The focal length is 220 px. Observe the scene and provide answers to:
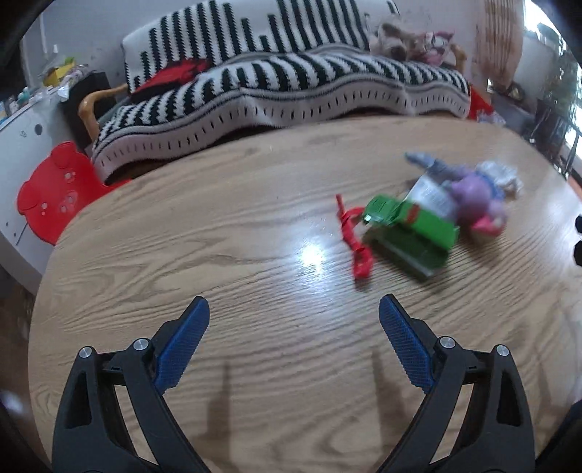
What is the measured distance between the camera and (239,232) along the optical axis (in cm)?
20.4

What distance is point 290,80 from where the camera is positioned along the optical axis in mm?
569

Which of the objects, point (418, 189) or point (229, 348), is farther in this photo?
point (418, 189)

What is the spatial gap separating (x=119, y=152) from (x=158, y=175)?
0.495 metres

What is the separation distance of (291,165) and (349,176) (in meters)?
0.071

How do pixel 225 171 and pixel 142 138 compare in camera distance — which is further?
pixel 142 138

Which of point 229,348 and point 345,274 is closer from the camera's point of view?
point 229,348

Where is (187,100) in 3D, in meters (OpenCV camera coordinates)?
(-0.323, -0.420, 0.544)

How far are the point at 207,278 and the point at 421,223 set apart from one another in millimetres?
175

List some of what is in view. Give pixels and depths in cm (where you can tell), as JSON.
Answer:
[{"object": "red wrapper", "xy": [355, 242], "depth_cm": 17.8}, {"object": "wooden table", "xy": [218, 233], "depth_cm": 20.6}, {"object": "red bear-shaped chair", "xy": [51, 189]}, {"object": "green carton", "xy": [409, 235], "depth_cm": 14.8}]

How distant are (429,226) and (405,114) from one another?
2.484 feet

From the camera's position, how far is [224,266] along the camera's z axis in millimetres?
183

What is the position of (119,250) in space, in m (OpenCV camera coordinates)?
(-0.205, 0.017, 0.208)

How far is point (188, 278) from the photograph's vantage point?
0.178 metres

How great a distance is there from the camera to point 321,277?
16.8 centimetres

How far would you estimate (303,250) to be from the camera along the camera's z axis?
0.185m

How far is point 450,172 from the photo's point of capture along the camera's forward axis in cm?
18.5

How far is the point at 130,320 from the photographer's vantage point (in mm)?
155
